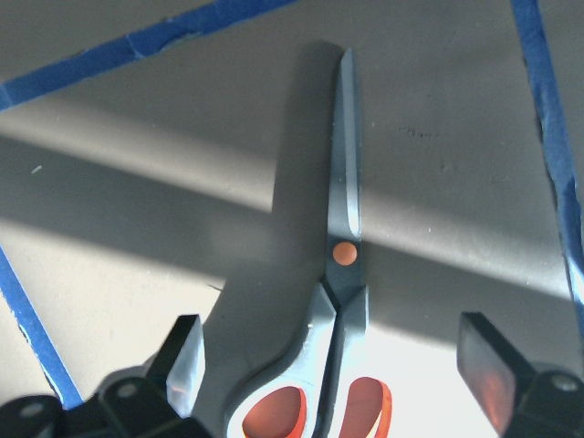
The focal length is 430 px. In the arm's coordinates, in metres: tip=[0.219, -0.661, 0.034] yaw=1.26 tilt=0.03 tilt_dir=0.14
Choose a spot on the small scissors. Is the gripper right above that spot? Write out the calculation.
Small scissors: at (343, 274)
Spot straight below the gripper: (327, 298)
Gap right in the image ≈ 0.007 m
Gap up in the image ≈ 0.010 m
Image right, in the arm's axes = (cos(yaw), sin(yaw)) = (cos(1.26), sin(1.26)) = (0.306, 0.952)
Image up, in the arm's axes = (-sin(yaw), cos(yaw)) = (-0.952, 0.306)
Move = gap right · image right + gap up · image up = 0.007 · (0.306, 0.952) + 0.010 · (-0.952, 0.306) = (-0.007, 0.010) m
Target = tip + move = (0.219, -0.661) + (-0.007, 0.010) = (0.212, -0.651) m
Distance to move = √((-0.007)² + 0.010²) = 0.012 m
Lined up (within 0.02 m)? 0.012 < 0.02, so yes
